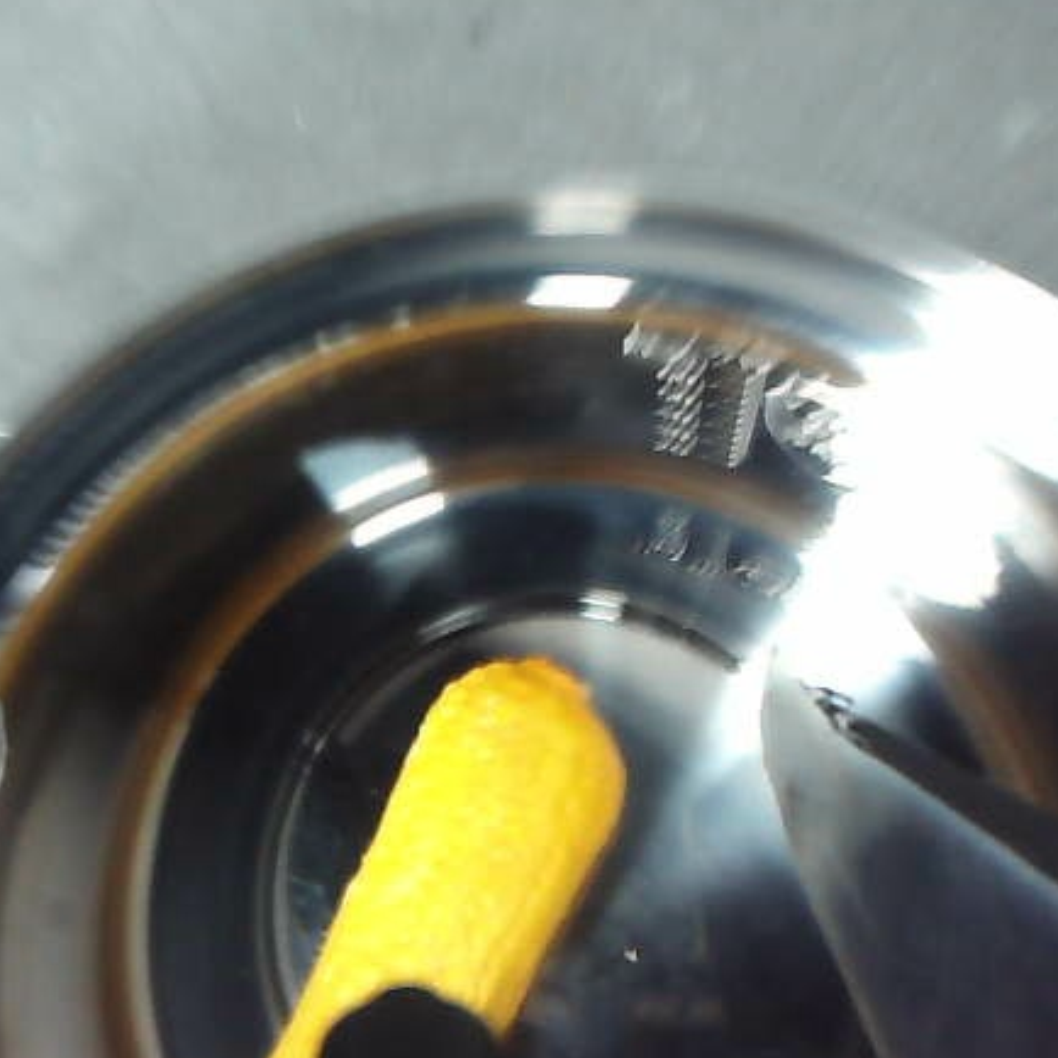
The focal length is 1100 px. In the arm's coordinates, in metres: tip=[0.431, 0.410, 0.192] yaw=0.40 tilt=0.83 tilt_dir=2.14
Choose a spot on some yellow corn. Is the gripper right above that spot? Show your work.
Yellow corn: at (508, 793)
Going straight down, the gripper lands at: (459, 808)
Gap right in the picture ≈ 0.008 m
Gap up in the picture ≈ 0.002 m
Picture right, in the arm's axes = (cos(yaw), sin(yaw)) = (cos(0.40), sin(0.40)) = (0.921, 0.389)
Picture up, in the arm's axes = (-sin(yaw), cos(yaw)) = (-0.389, 0.921)
Move = gap right · picture right + gap up · picture up = 0.008 · (0.921, 0.389) + 0.002 · (-0.389, 0.921) = (0.007, 0.005) m
New position = tip + move = (0.431, 0.410) + (0.007, 0.005) = (0.438, 0.415) m
Distance to move = √(0.007² + 0.005²) = 0.009 m
Lined up (within 0.02 m)? 0.009 < 0.02, so yes
